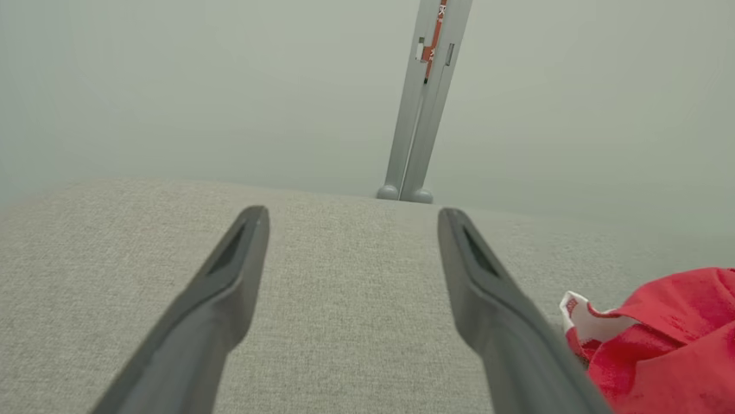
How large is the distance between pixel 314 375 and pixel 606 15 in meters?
0.704

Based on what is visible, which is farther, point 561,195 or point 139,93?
point 561,195

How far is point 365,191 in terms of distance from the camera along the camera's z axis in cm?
79.0

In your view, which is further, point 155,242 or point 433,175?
point 433,175

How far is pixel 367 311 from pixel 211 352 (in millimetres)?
232

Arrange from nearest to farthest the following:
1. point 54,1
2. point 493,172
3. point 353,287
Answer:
point 353,287 → point 54,1 → point 493,172

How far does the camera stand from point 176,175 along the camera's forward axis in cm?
74.1

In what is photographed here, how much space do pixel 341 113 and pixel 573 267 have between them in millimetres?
449

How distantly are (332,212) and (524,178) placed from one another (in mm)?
500

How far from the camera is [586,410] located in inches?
2.39

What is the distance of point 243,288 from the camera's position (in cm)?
8.4

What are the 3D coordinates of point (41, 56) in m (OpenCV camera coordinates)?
(-0.520, -0.240, 0.622)

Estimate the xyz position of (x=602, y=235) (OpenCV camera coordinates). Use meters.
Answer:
(0.255, 0.031, 0.475)

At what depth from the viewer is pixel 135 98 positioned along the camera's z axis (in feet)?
2.196

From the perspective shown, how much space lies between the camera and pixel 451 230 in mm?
99

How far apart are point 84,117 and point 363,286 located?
63.1 cm

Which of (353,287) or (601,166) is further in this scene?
(601,166)

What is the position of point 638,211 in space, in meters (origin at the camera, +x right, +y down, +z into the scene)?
(0.528, 0.008, 0.851)

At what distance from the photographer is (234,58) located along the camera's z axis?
2.147 ft

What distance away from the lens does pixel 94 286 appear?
0.281 meters

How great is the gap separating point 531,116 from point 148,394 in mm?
770

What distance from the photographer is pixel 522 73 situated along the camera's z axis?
2.304 ft

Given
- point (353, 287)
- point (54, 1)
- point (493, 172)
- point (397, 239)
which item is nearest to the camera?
point (353, 287)
